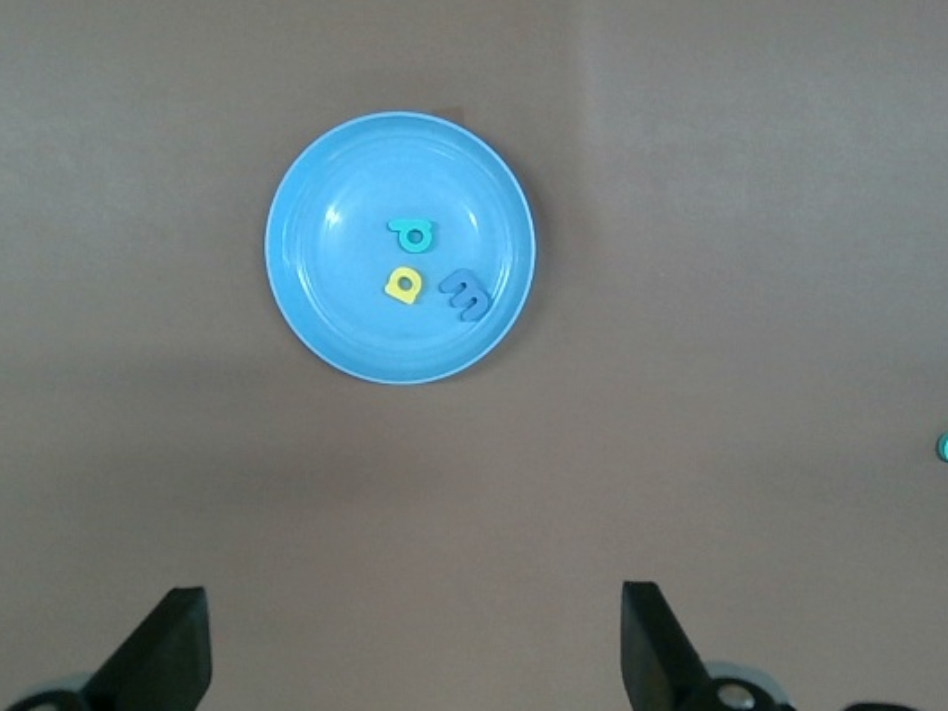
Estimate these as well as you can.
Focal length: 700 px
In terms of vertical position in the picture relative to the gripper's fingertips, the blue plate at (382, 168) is further up.
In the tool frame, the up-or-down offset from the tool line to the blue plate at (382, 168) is 15.3 cm up.
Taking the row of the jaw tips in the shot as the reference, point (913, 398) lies above it.
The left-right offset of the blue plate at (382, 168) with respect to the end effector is 5.0 cm left.
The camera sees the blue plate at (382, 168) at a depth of 51.7 cm.
